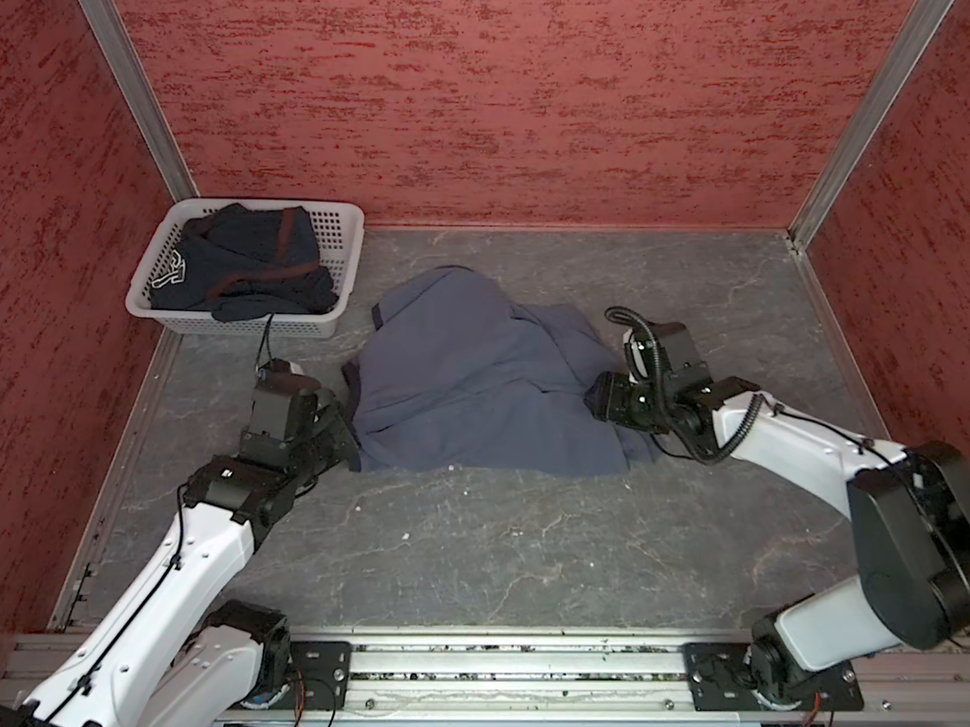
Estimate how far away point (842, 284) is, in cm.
117.3
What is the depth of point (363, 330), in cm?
108.5
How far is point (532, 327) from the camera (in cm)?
107.2
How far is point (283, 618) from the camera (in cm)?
68.4
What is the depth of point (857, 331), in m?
1.115
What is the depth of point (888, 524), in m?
0.461
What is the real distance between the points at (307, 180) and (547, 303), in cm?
50.5
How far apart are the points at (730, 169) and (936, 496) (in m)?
0.772
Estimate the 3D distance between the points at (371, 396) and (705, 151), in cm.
72.7
